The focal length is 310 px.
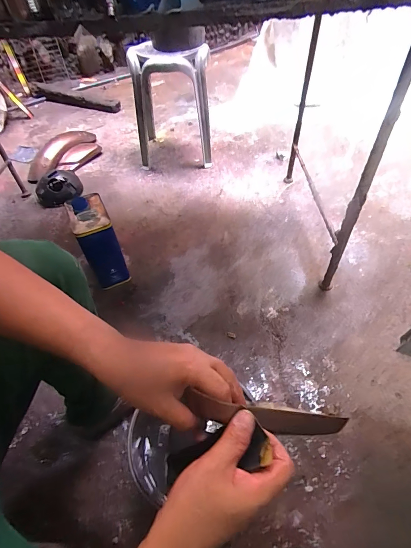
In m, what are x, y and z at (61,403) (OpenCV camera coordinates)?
(-0.362, 0.325, 0.786)

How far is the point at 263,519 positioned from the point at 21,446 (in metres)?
0.56

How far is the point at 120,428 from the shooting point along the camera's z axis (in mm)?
730

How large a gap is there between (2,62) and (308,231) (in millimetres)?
2211

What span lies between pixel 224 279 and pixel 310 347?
0.32 metres

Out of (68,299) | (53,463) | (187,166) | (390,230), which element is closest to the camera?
(68,299)

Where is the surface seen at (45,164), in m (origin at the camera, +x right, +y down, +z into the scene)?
(-0.728, -0.497, 1.415)

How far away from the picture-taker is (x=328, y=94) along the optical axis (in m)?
1.35

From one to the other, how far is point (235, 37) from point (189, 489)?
103.69 inches

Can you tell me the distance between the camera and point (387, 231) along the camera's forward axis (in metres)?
1.09

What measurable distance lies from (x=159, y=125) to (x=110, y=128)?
24.8cm

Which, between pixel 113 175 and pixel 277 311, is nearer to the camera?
pixel 277 311

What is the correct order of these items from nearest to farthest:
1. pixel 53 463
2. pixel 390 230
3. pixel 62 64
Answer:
pixel 53 463, pixel 390 230, pixel 62 64

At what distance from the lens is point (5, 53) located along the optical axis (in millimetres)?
1895

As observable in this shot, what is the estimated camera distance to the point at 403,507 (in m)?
0.62

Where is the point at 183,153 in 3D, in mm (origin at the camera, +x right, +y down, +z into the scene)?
(-101, -559, 1448)

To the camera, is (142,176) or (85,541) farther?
(142,176)

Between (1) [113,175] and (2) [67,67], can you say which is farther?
(2) [67,67]

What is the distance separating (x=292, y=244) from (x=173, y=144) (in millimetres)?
818

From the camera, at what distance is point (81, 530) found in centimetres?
64.2

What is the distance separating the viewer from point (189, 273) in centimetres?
99.9

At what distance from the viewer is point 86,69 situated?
6.476 ft

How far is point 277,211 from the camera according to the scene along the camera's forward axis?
45.99 inches
